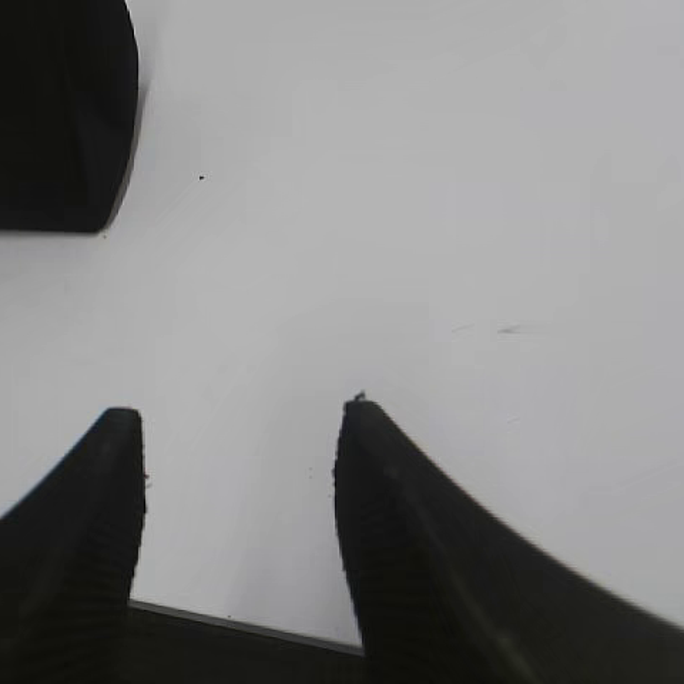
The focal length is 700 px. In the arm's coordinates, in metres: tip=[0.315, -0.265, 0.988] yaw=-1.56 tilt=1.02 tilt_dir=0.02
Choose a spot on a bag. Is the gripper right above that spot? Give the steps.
Bag: at (6, 116)
Spot straight below the gripper: (236, 664)
Offset right in the picture ≈ -0.125 m
Offset up in the picture ≈ 0.263 m
Picture right, in the arm's axes = (cos(yaw), sin(yaw)) = (cos(-1.56), sin(-1.56)) = (0.011, -1.000)
Picture up, in the arm's axes = (-sin(yaw), cos(yaw)) = (1.000, 0.011)
Move = offset right × picture right + offset up × picture up = -0.125 × (0.011, -1.000) + 0.263 × (1.000, 0.011) = (0.262, 0.128) m
Goal = tip + move = (0.315, -0.265) + (0.262, 0.128) = (0.577, -0.137) m
Distance to move = √(0.262² + 0.128²) = 0.292 m
Lined up (within 0.02 m)? 0.292 ≥ 0.02, so no
